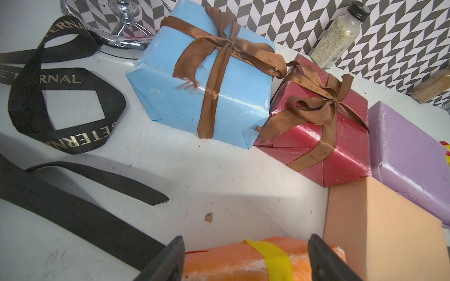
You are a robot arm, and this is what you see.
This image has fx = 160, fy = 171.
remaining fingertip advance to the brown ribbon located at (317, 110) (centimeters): 12
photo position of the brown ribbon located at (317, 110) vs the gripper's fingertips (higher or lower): higher
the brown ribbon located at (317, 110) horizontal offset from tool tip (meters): right by 0.10
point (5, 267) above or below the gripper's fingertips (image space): below
